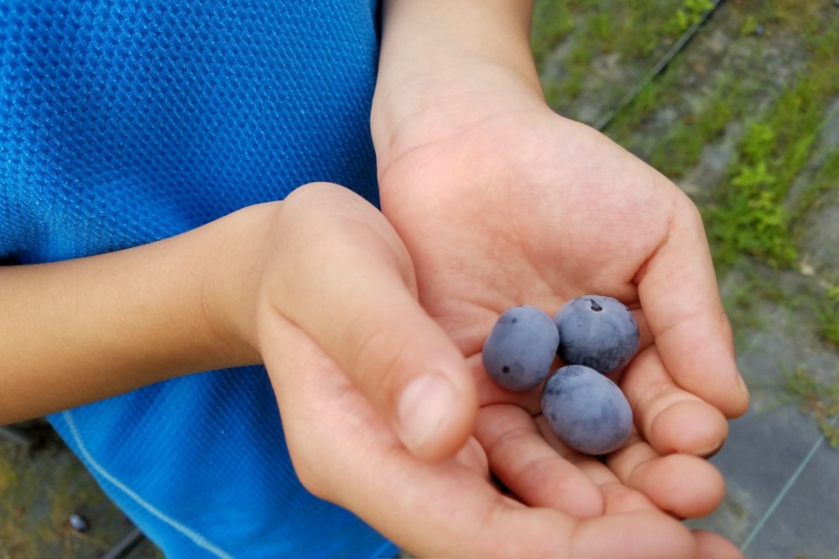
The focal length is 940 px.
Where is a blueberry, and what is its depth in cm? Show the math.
Location: (586, 410)
Edge pixels: (550, 375), (622, 444)
Size in pixels = sqrt((622 - 550)^2 + (444 - 375)^2) = 100 px
Actual size: about 1.9 cm
Distance = focal length * actual size / size in pixels = 940 * 1.9 / 100 = 17.9 cm
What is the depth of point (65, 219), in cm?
18.7
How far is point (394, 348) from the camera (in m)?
0.142
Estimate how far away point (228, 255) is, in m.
0.179
